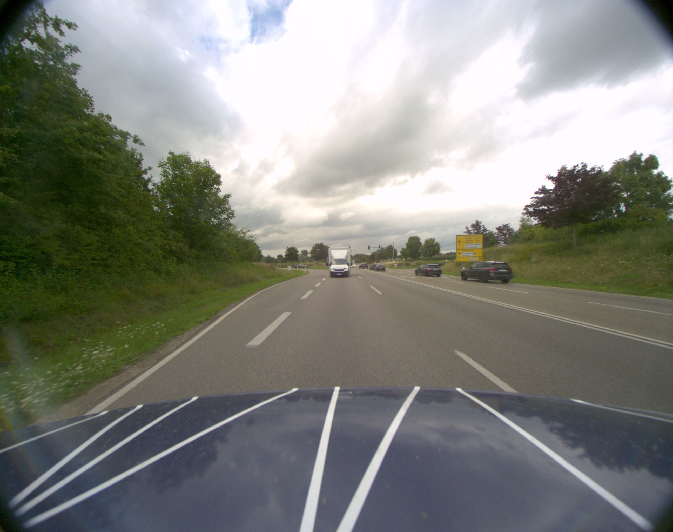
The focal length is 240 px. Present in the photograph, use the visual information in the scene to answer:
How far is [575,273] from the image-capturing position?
1768 cm

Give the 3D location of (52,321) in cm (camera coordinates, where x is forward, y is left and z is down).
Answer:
(627, 756, 140)

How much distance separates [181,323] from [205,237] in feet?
49.2

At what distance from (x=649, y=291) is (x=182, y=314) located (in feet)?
73.3

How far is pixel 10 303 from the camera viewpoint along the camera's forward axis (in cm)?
585

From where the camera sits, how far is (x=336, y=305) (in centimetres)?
936

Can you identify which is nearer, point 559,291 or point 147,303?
point 147,303

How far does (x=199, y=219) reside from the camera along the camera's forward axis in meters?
18.8

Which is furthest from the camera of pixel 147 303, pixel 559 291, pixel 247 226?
pixel 247 226

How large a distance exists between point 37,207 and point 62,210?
62 cm

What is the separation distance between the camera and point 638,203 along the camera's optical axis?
23.3m

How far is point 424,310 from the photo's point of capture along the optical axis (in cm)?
808

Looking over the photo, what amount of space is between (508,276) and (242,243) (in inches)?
1196

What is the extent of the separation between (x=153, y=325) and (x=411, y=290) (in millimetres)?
12013

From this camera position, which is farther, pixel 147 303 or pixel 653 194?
pixel 653 194

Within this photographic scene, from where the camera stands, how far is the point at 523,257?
89.2ft

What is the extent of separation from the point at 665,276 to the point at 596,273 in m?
3.54

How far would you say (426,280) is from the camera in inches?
875

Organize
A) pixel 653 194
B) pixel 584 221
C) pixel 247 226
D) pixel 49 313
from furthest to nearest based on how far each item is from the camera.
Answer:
pixel 247 226 → pixel 653 194 → pixel 584 221 → pixel 49 313

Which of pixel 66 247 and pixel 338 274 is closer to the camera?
pixel 66 247

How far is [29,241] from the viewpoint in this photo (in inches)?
292

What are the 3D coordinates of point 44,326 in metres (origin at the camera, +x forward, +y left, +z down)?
(5.92, 7.35, 1.44)

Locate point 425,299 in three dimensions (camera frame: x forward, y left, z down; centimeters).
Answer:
(1058, -392, 137)
